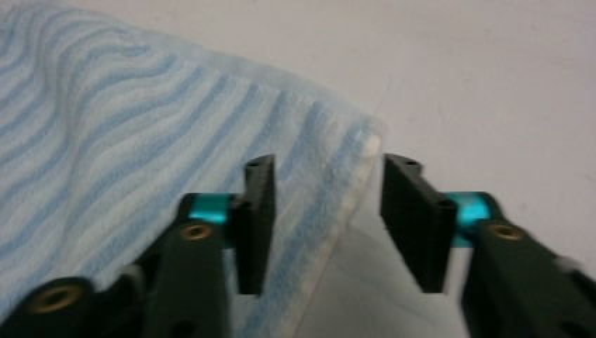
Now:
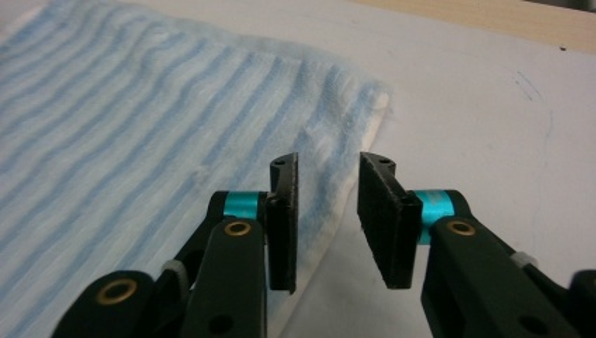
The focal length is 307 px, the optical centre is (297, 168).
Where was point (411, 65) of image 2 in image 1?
[559, 41]
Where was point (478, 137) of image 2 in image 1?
out of view
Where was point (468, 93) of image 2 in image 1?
out of view
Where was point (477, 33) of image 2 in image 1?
out of view
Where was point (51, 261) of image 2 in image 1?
hidden
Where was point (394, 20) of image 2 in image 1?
out of view
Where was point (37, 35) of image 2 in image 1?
out of view
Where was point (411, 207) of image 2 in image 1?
on the gripper
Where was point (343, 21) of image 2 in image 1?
out of view
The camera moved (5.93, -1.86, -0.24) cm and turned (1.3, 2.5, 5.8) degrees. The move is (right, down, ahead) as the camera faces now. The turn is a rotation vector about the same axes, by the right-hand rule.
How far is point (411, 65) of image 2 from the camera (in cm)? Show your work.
Same point in image 1: (559, 41)
Lens distortion: small
Without the rotation = (559, 41) rotated by (-1.3, -2.5, -5.8) degrees = (521, 29)
Shift in x = 521 − 411 = 110 px
Pixels from centre = 521 − 297 = 224 px
Depth = (focal length × move right − pixels from centre × move ahead) ÷ shift = (307 × 5.93 − 224 × (-0.24)) ÷ 110 = (1820.51 − (-53.76)) ÷ 110 = 1874.27 ÷ 110 = 17.0 cm
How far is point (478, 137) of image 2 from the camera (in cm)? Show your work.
Same point in image 1: out of view, so can't triangulate
Depth ≈ 14.0 cm
